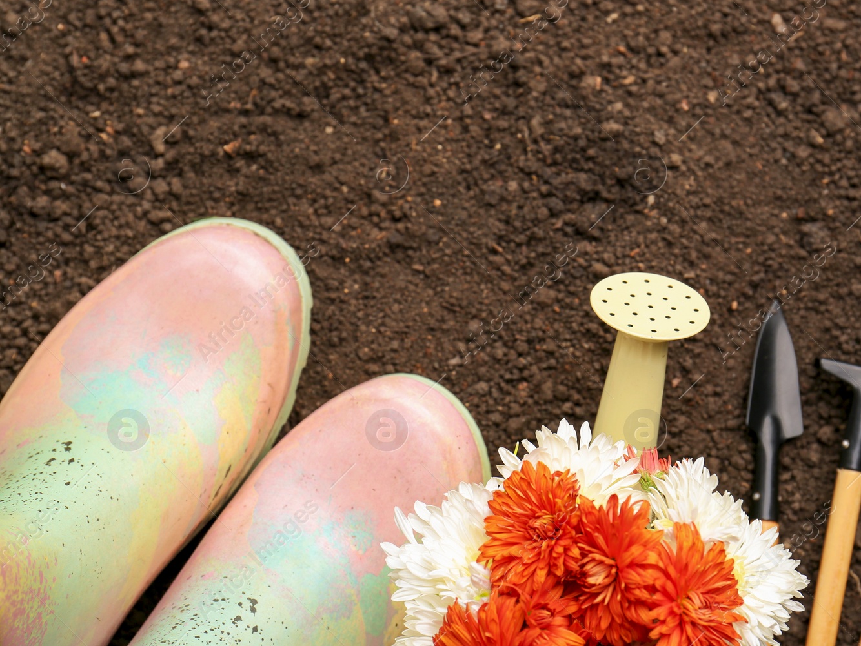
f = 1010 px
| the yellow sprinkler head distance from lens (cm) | 52.8 |
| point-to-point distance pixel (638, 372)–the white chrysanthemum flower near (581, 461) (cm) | 13.5 |
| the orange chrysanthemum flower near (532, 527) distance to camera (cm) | 37.2 |
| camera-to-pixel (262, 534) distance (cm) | 53.2 |
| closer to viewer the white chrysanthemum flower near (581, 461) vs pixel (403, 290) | white chrysanthemum flower near (581, 461) |
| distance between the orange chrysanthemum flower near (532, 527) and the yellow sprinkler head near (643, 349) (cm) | 17.7 |
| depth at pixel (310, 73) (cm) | 63.1 |
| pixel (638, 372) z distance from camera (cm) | 53.2 |
